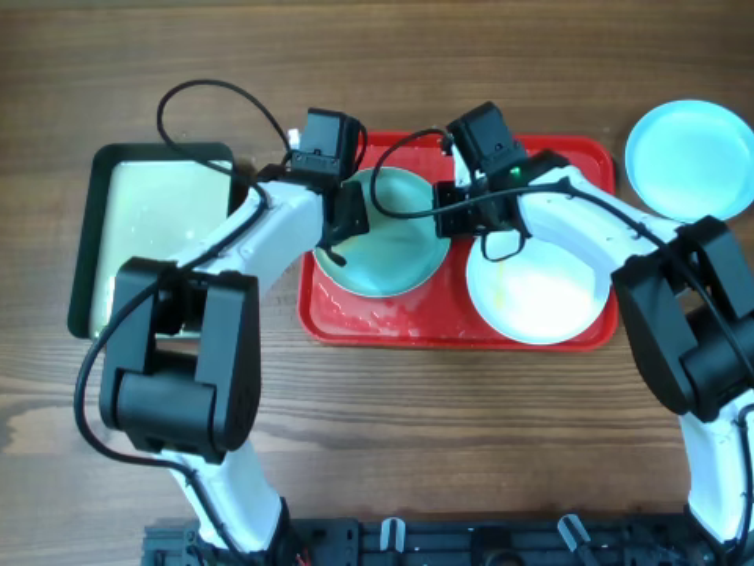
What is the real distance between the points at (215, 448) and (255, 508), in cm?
16.9
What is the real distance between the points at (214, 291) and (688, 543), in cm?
52.1
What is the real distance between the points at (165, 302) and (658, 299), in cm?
35.2
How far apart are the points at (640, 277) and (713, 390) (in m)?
0.105
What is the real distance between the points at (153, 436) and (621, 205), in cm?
39.9
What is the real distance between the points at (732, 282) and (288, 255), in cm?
35.7
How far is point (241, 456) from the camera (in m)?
0.579
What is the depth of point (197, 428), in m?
0.479
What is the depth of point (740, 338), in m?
0.529
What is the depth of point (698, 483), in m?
0.659
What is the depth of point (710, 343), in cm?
52.7
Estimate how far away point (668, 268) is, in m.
0.546
